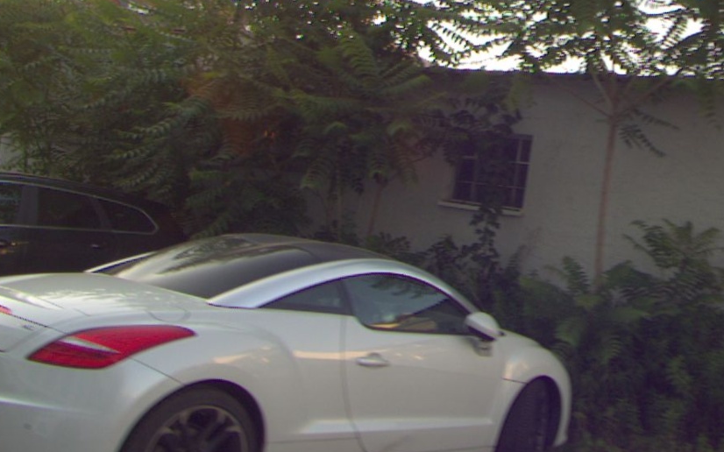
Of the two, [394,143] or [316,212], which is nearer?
[394,143]

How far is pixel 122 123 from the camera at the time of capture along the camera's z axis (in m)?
11.3

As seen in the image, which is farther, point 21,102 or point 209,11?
point 21,102

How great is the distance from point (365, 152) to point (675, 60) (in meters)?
2.99

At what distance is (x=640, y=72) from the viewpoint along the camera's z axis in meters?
7.17

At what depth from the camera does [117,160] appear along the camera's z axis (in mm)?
11481

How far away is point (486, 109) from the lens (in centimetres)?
836

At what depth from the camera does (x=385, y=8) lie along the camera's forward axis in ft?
30.6

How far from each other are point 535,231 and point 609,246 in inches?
33.1

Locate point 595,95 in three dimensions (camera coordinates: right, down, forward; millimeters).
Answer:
(2295, -1238, 8274)

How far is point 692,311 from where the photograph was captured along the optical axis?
6937 mm

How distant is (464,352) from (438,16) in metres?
4.67

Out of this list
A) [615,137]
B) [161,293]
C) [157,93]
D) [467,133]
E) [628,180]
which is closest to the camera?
[161,293]

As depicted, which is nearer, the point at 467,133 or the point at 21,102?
the point at 467,133

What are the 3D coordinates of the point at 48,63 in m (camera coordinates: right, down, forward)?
(-4.05, -2.08, 12.47)

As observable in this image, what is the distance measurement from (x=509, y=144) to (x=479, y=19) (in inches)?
63.7

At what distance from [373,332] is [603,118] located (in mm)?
4399

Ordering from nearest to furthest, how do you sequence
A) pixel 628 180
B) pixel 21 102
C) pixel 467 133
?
pixel 628 180, pixel 467 133, pixel 21 102

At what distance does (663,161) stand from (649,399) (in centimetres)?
213

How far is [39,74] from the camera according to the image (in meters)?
12.4

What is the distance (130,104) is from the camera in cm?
1039

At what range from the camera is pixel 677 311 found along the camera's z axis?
7.46 metres

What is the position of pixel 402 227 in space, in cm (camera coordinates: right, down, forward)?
(48, 1, 968)
